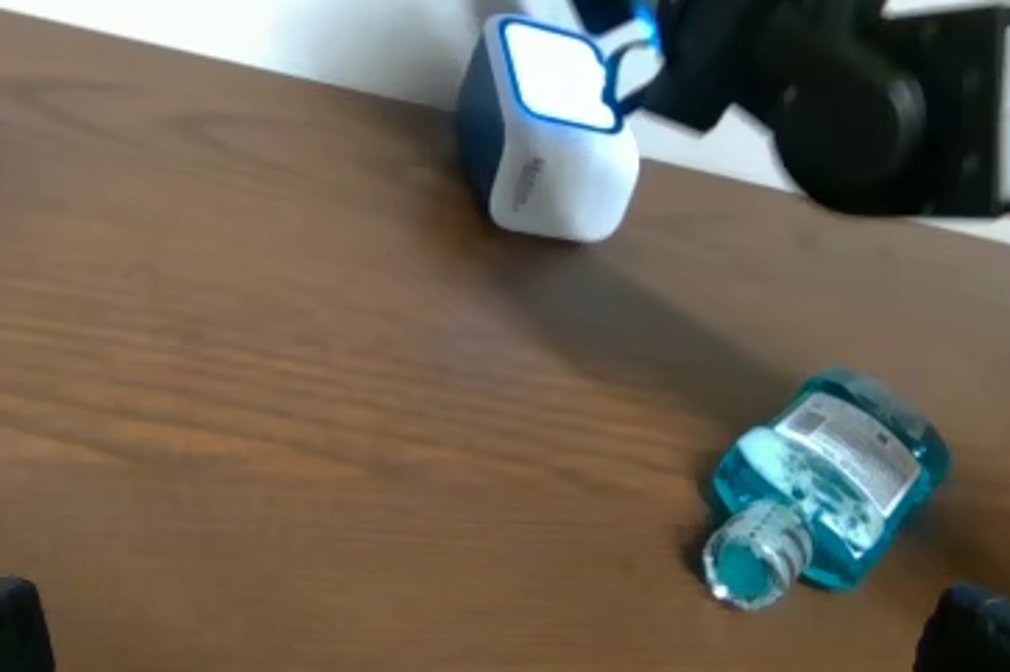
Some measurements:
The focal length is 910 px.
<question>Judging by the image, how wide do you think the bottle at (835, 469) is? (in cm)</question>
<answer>6.8</answer>
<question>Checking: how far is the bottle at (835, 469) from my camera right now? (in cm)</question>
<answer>36.7</answer>
